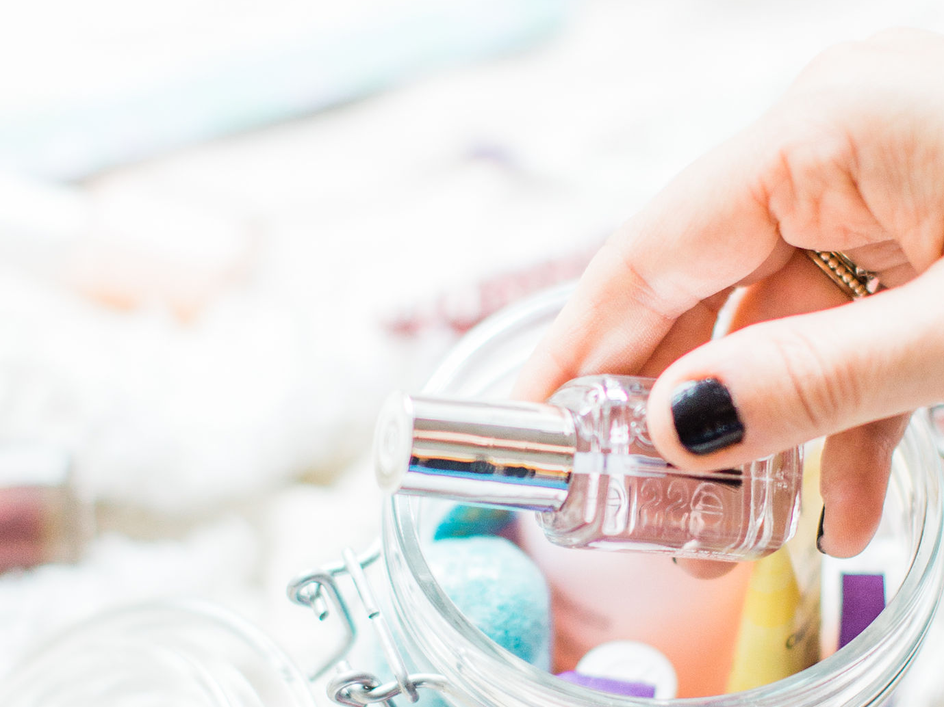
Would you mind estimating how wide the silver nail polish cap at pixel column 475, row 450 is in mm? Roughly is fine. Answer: 17
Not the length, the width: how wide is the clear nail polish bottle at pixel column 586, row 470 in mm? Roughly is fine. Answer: 30
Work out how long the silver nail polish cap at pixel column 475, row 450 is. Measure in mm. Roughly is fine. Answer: 33
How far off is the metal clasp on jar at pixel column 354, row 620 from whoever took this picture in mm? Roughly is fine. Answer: 436
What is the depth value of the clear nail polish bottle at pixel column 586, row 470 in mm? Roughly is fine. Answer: 384
